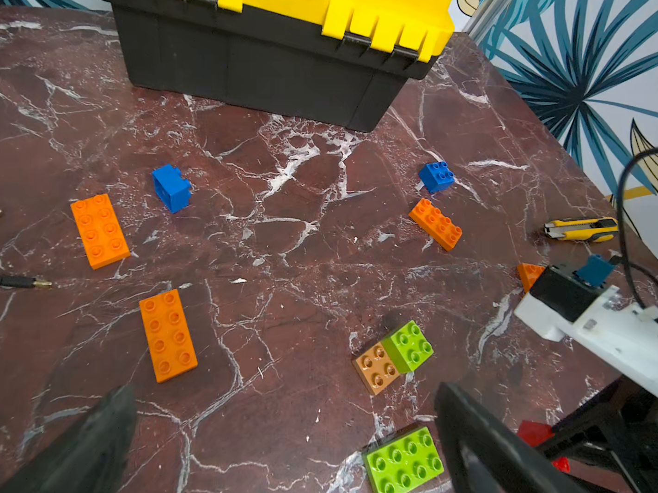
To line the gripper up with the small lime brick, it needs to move 116 millimeters right.
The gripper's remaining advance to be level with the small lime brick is 141 millimeters.
